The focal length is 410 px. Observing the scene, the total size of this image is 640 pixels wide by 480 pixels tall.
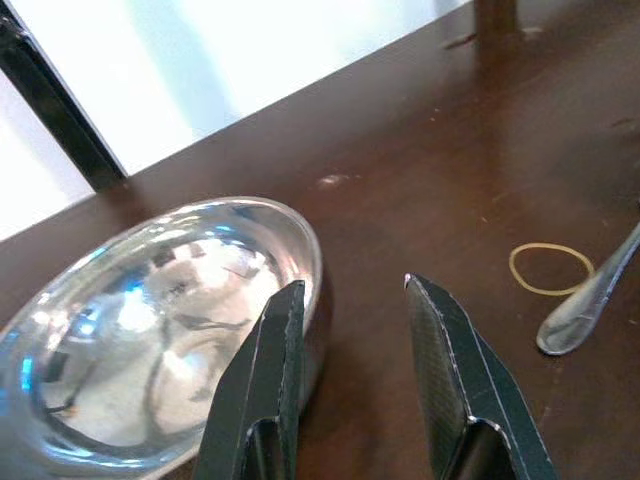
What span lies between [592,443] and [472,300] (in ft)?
0.252

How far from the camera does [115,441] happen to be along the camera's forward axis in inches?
7.35

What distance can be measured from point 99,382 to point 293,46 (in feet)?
1.728

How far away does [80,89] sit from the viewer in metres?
0.518

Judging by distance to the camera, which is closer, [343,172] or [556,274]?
[556,274]

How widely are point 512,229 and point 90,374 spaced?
244mm

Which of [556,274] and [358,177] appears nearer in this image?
[556,274]

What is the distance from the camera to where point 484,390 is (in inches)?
2.72

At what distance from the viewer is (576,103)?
328 mm

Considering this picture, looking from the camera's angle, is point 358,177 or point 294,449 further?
point 358,177

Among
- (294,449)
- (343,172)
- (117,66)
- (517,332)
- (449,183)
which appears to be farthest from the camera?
(117,66)

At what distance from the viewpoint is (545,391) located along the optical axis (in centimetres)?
15.9

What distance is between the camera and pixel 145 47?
0.530 metres

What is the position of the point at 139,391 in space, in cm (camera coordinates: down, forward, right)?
(8.1, 21.2, -9.5)

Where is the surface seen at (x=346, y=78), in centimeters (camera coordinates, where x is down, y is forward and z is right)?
(-20.6, 53.6, 3.1)

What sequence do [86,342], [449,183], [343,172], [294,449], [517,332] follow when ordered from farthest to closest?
[343,172] > [449,183] > [86,342] > [517,332] > [294,449]

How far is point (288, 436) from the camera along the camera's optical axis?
0.071m

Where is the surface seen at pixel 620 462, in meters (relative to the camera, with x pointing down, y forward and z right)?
(0.074, 0.135, 0.098)

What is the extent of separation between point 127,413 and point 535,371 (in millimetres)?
189

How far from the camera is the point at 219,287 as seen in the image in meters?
0.235

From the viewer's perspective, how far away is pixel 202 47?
0.556 meters

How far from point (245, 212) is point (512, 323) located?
0.145m
